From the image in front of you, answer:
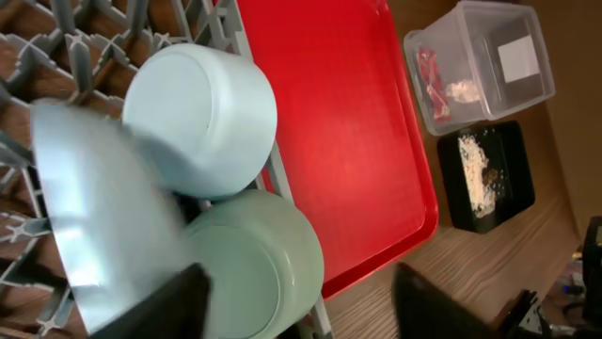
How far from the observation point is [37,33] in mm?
242

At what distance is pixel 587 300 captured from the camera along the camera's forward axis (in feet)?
1.247

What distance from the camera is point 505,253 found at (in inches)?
24.85

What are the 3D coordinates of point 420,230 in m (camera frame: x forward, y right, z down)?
(0.477, 0.187, 0.093)

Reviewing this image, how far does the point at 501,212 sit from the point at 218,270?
0.623 meters

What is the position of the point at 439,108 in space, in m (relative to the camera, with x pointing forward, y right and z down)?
(0.507, 0.231, -0.103)

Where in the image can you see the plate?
[94, 197]

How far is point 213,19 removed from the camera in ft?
0.828

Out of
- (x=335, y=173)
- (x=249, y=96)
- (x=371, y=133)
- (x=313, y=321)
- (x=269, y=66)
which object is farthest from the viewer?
(x=371, y=133)

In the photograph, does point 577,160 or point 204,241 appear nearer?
point 204,241

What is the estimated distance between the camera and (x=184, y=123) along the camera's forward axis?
0.621ft

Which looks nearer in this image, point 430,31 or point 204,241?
point 204,241

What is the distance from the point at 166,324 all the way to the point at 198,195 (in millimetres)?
153

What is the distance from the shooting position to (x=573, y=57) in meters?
0.778

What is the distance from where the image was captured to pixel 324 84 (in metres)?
0.406

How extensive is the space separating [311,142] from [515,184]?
535 millimetres

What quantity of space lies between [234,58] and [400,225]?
351 millimetres

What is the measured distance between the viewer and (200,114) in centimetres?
18.6
